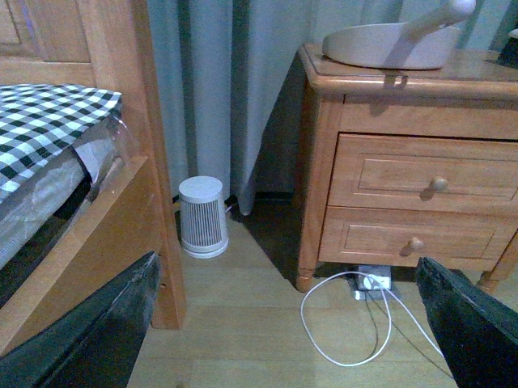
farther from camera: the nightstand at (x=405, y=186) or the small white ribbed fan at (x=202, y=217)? The small white ribbed fan.
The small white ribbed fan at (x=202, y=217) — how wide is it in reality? 11.4 centimeters.
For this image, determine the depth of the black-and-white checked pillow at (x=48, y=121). 31.7 centimeters.
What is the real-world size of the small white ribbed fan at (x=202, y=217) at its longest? 21.9 centimeters.
